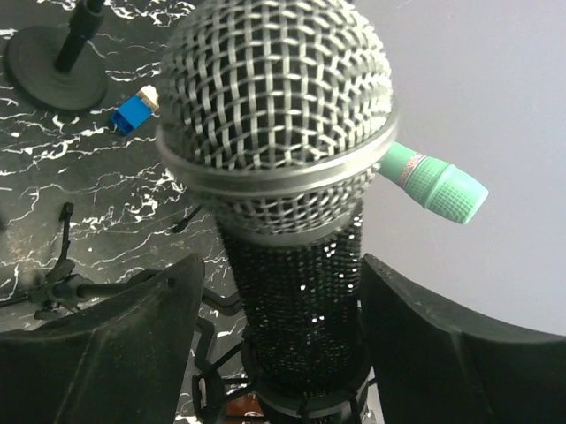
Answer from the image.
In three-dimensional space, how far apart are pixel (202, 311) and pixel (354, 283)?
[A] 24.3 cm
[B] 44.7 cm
[B] 44.7 cm
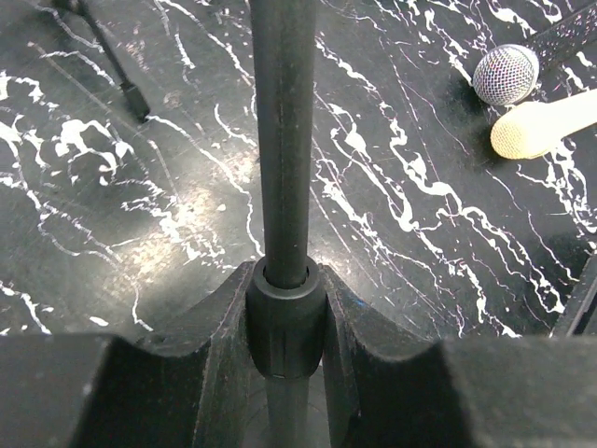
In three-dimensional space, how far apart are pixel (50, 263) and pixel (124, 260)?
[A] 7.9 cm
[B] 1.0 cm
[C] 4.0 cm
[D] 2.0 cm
[C] 4.0 cm
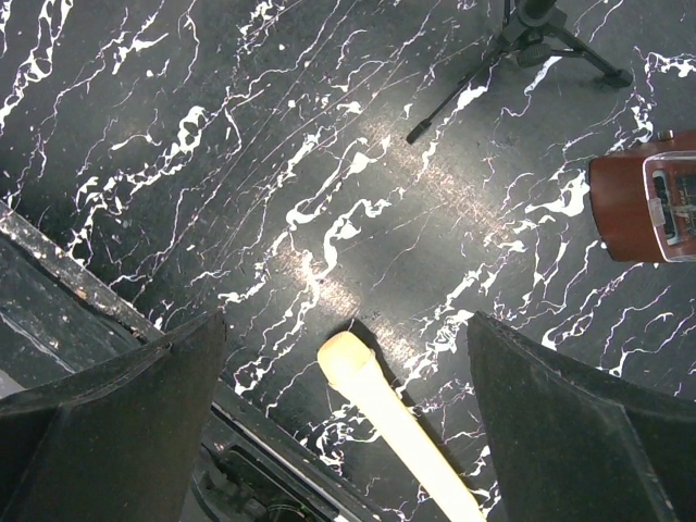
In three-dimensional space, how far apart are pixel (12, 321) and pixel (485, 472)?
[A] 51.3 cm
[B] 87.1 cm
[A] 51.3 cm
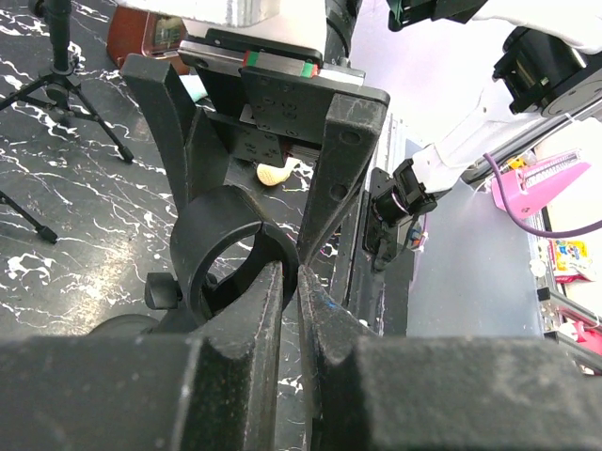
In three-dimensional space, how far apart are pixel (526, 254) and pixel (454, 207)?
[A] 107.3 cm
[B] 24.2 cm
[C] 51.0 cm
[B] 24.2 cm
